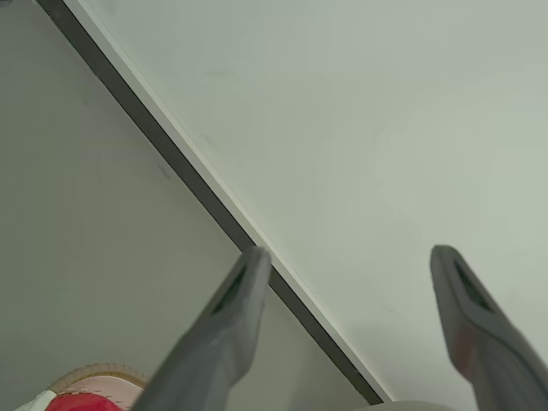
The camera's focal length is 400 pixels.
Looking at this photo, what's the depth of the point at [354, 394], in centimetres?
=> 95.8
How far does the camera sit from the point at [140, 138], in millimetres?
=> 755
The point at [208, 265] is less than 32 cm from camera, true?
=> No
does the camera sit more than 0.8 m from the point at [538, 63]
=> No
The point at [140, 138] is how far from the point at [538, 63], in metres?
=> 0.652
